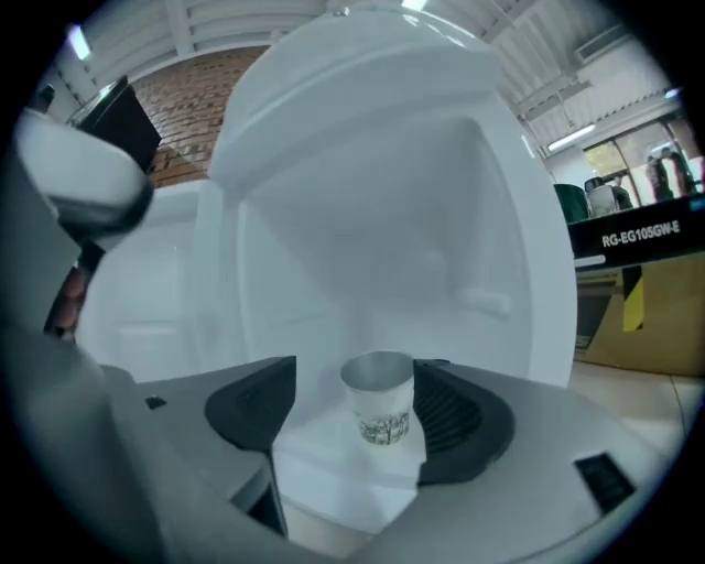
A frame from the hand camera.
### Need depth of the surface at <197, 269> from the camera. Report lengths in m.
about 0.135 meters

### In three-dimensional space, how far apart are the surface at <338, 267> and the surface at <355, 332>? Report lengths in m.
about 0.122 meters

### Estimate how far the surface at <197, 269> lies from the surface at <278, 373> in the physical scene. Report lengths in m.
about 0.153 meters

